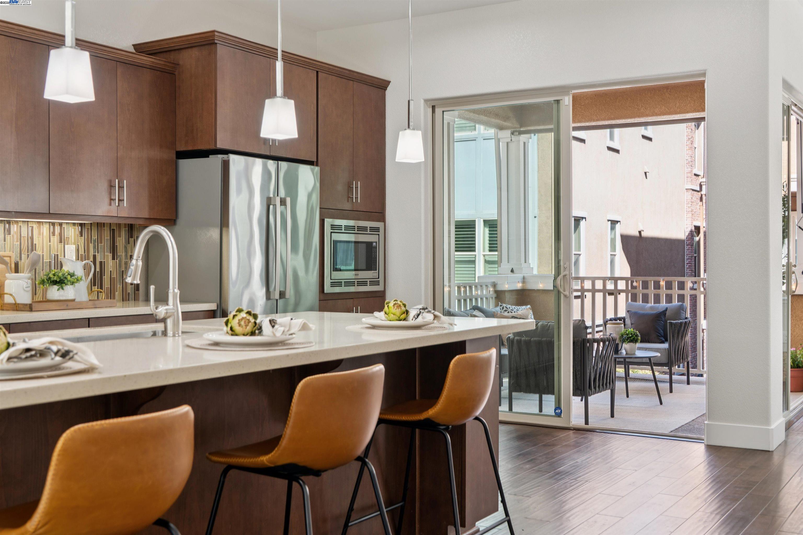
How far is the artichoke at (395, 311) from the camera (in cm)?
366.0
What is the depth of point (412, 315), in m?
3.625
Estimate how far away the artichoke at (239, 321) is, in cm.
295.0
